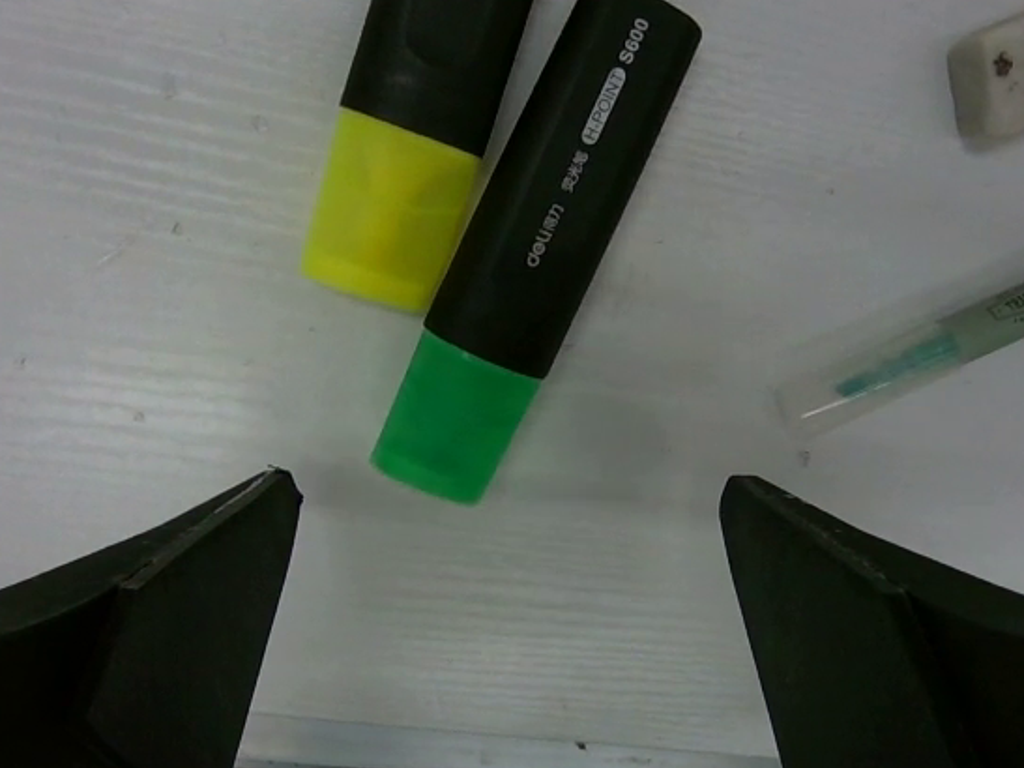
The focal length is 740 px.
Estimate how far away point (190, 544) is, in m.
0.105
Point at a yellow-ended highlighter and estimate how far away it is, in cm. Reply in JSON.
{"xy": [450, 6], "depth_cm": 12.4}
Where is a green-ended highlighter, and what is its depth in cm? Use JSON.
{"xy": [579, 147], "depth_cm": 13.5}
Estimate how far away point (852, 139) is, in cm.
15.1
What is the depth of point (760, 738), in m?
0.205
